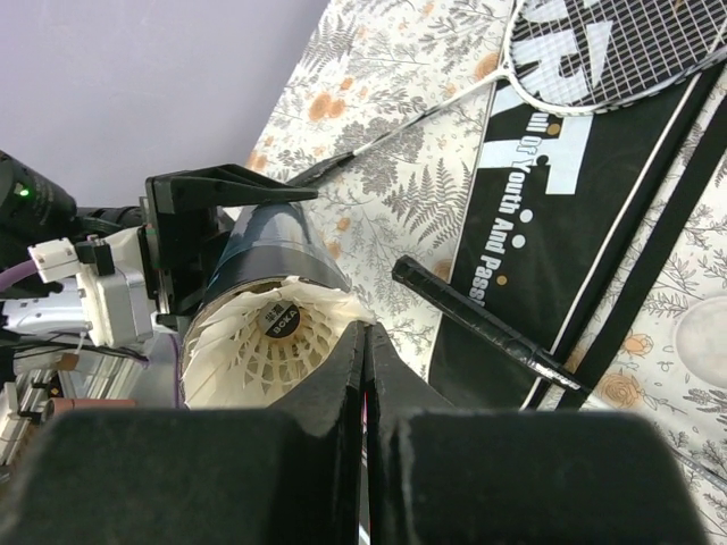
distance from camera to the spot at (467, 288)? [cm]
I'd say 42.4 cm.
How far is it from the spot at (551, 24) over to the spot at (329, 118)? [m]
approx 0.317 m
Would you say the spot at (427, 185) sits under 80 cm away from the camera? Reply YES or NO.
YES
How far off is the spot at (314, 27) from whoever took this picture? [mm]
Roughly 764 mm from the viewpoint.
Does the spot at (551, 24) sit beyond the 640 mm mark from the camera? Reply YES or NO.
NO
